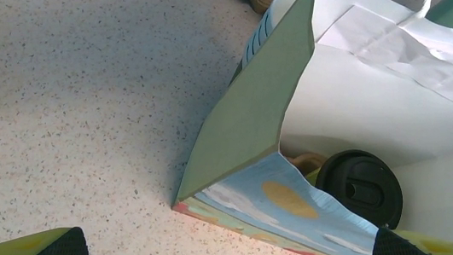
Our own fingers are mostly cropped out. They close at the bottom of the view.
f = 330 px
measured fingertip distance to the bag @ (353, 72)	20.1 cm
